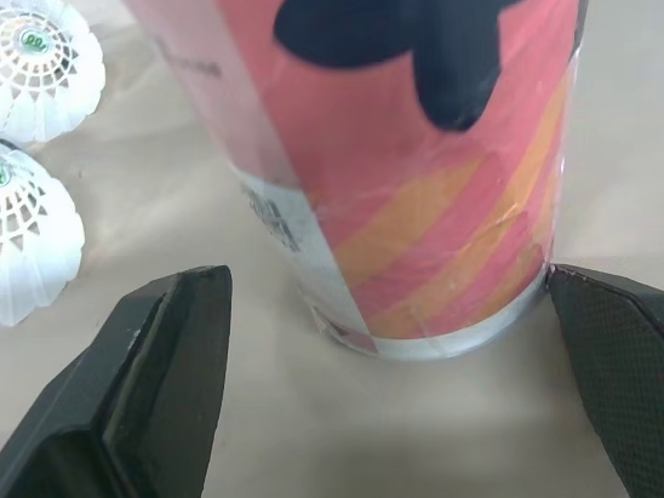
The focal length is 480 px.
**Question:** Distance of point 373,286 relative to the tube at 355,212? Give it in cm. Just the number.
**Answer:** 1.6

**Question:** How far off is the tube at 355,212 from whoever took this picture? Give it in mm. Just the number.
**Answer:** 62

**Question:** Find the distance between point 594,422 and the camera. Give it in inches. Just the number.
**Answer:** 3.2

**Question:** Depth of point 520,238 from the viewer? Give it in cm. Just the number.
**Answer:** 7.5

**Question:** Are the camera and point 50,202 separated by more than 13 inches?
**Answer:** No

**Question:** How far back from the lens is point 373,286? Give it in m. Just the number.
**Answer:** 0.074

